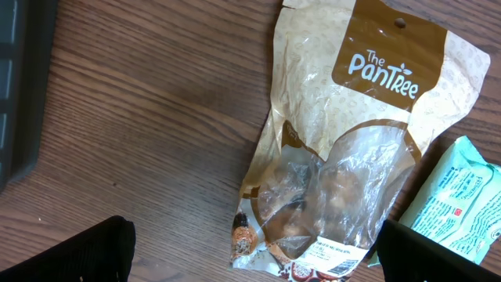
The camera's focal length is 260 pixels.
**How much farther forward along the tool axis is the brown snack bag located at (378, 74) than the fingertips? Use a full sentence.**
The approach-axis offset between the TCP and the brown snack bag is 9.0 centimeters.

**What lateral offset do the fingertips have to make up to be aligned with the brown snack bag? Use a full sentence.**
The lateral shift required before the jaws line up with the brown snack bag is 8.0 centimeters right.

**Please report the up or down distance, in the wrist camera image, between the gripper's pointing line and the brown snack bag. Use a full sentence.**
In the wrist camera image, the vertical offset of the brown snack bag from the gripper's pointing line is 4.1 centimeters up.

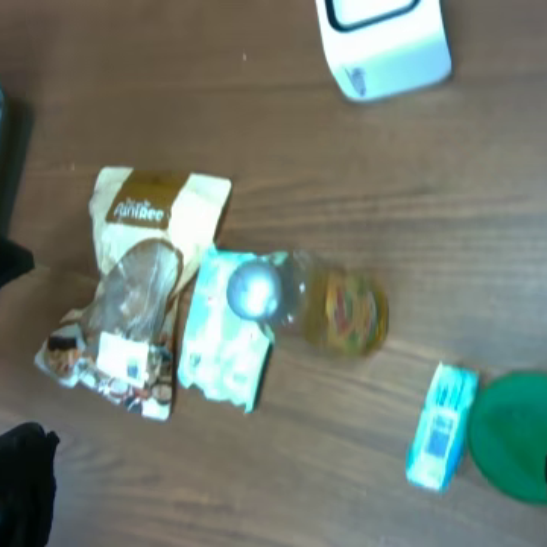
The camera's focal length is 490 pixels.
**How much farther forward along the tool axis is the bottle than the fingertips? Use a full sentence.**
The approach-axis offset between the TCP and the bottle is 16.7 centimeters.

**What lateral offset do the fingertips have to make up to be aligned with the white scanner? Use a full sentence.**
The lateral shift required before the jaws line up with the white scanner is 4.8 centimeters right.

**Please report the up or down distance, in the wrist camera image, between the gripper's pointing line and the white scanner. Use a full sentence.**
In the wrist camera image, the vertical offset of the white scanner from the gripper's pointing line is 7.9 centimeters up.

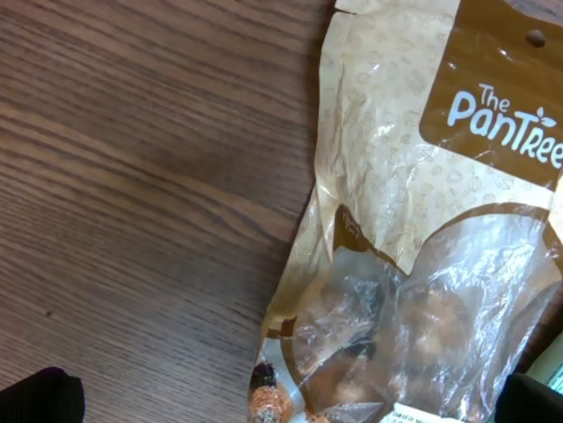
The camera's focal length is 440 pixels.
**How much farther forward along the tool axis is the Pantree snack bag located at (500, 127) than the fingertips? Use a full sentence.**
The approach-axis offset between the TCP and the Pantree snack bag located at (500, 127) is 8.9 centimeters.

**What lateral offset do the fingertips have to make up to be aligned with the Pantree snack bag located at (500, 127)? Use a full sentence.**
The lateral shift required before the jaws line up with the Pantree snack bag located at (500, 127) is 8.1 centimeters right.

**Please report the up or down distance, in the wrist camera image, between the gripper's pointing line and the Pantree snack bag located at (500, 127). Use a full sentence.**
In the wrist camera image, the vertical offset of the Pantree snack bag located at (500, 127) from the gripper's pointing line is 4.0 centimeters up.

